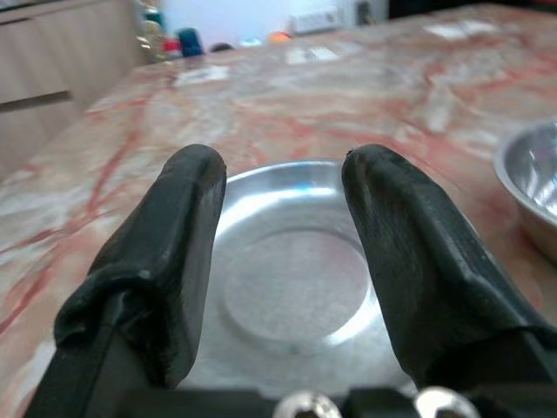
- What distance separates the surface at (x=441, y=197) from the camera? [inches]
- It's roughly 2.6 inches from the lens.
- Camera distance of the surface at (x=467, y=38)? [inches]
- 25.4 inches from the camera.
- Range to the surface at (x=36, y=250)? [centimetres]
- About 28.3 centimetres.
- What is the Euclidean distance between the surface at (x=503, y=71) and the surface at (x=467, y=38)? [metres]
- The distance is about 0.217 metres.
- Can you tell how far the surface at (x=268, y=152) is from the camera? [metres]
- About 0.365 metres.
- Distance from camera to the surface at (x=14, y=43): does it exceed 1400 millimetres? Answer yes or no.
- No
